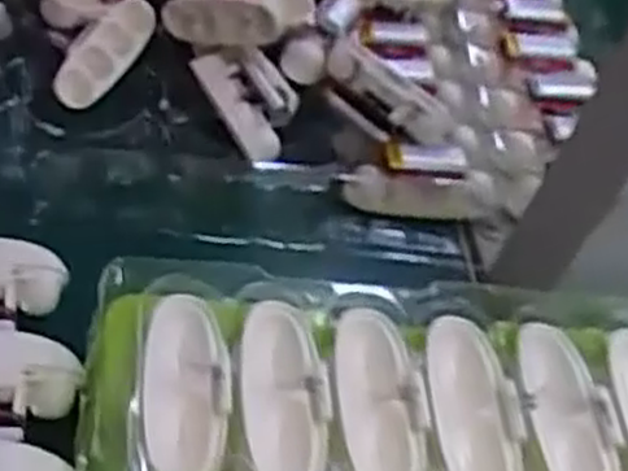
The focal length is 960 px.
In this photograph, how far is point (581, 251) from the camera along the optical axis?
1.161 ft

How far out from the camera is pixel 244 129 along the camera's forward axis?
0.418m

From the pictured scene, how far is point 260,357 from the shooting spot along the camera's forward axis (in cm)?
32.5

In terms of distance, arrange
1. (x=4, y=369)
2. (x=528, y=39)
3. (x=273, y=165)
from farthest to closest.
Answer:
(x=528, y=39), (x=273, y=165), (x=4, y=369)

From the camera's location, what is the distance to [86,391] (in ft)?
1.045

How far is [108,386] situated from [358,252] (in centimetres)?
13.6

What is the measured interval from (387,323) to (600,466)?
0.076m

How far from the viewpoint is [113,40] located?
16.89 inches

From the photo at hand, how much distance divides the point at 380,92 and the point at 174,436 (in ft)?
0.609

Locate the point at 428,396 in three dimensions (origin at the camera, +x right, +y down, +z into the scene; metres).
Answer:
(0.034, 0.051, 0.323)

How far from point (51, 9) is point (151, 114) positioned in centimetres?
7.0

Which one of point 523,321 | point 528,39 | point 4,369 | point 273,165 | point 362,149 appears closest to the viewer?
point 4,369

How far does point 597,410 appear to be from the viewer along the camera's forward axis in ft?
1.109

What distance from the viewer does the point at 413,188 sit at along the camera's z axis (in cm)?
42.6

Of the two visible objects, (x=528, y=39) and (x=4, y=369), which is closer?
(x=4, y=369)

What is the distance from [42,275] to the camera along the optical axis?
34.7cm

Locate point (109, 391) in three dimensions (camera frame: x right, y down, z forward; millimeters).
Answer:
(-67, 51, 311)

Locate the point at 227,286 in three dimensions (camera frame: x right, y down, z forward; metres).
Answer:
(-0.030, 0.017, 0.333)

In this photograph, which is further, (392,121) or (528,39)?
(528,39)

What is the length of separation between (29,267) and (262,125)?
0.127 m

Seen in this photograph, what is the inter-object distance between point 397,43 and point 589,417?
219mm

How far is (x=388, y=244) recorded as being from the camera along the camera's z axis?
16.36 inches

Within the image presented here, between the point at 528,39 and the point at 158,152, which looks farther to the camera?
the point at 528,39
